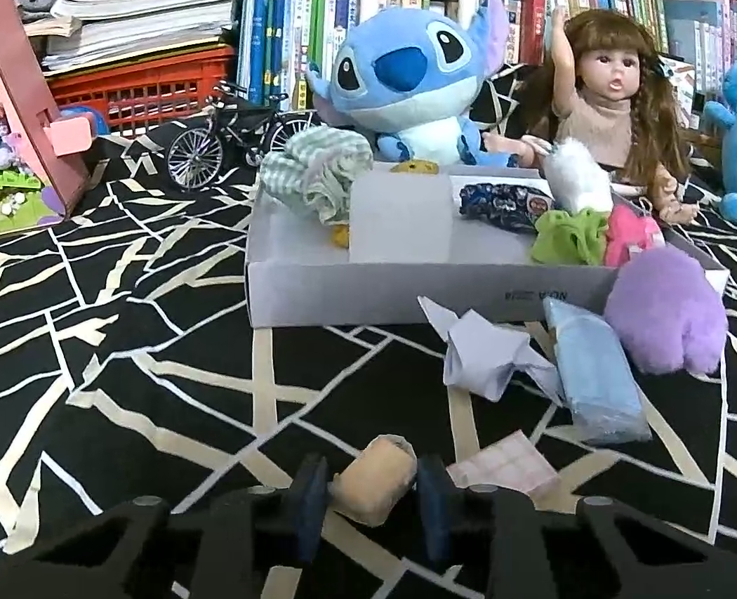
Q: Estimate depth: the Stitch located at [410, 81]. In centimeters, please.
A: 44.6 cm
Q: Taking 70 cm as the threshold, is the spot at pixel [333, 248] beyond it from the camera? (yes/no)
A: no
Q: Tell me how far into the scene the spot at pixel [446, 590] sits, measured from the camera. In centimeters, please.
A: 14.1 cm
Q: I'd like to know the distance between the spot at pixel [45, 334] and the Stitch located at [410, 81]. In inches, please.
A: 14.3 in
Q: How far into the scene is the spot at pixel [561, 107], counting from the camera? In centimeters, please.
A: 54.0 cm
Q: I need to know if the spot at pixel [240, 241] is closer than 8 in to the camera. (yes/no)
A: no
